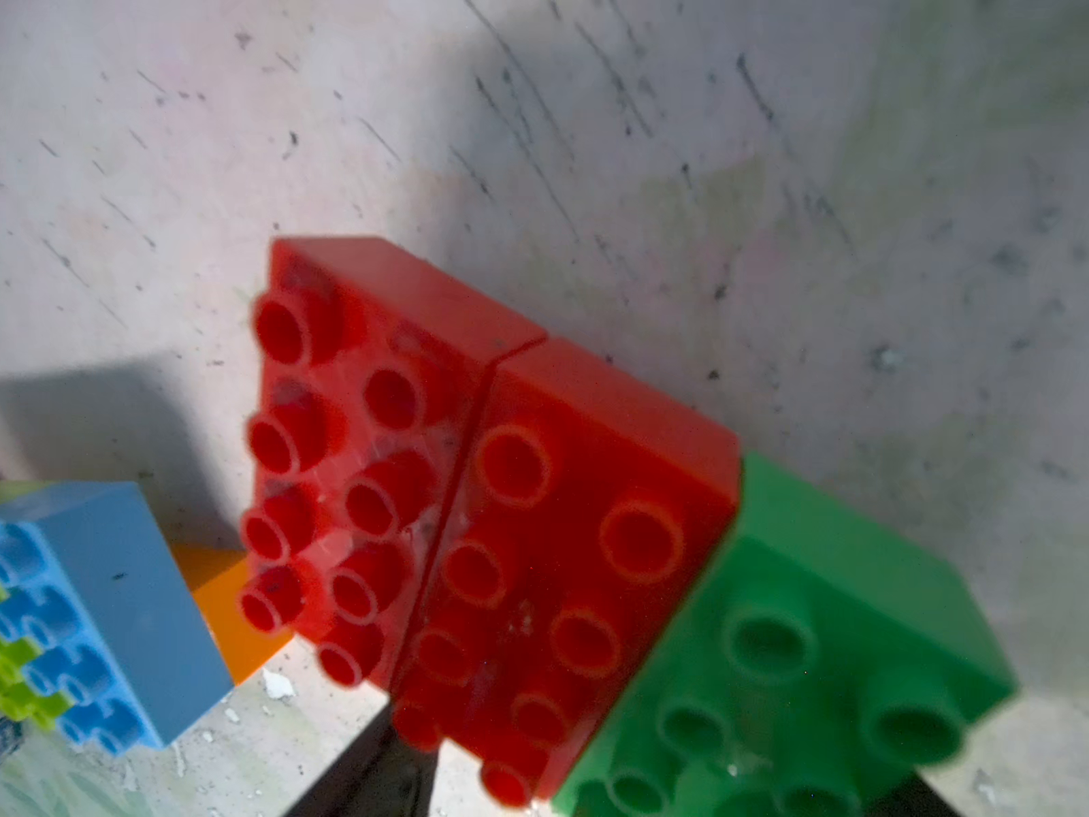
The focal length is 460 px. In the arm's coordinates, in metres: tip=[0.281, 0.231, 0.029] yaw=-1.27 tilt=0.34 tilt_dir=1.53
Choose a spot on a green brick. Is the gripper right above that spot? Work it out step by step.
Green brick: pixel (823, 670)
Spot straight below the gripper: (626, 625)
Offset right in the image ≈ 0.033 m
Offset up in the image ≈ 0.039 m, after correcting for the viewing angle (in raw pixels, the point is below the landing spot)
Image right, in the arm's axes = (cos(yaw), sin(yaw)) = (cos(-1.27), sin(-1.27)) = (0.296, -0.955)
Image up, in the arm's axes = (-sin(yaw), cos(yaw)) = (0.955, 0.296)
Move = offset right × image right + offset up × image up = 0.033 × (0.296, -0.955) + 0.039 × (0.955, 0.296) = (0.047, -0.020) m
New position = tip + move = (0.281, 0.231) + (0.047, -0.020) = (0.328, 0.211) m
Distance to move = √(0.047² + (-0.020)²) = 0.051 m
Lined up (within 0.02 m)? 0.051 ≥ 0.02, so no
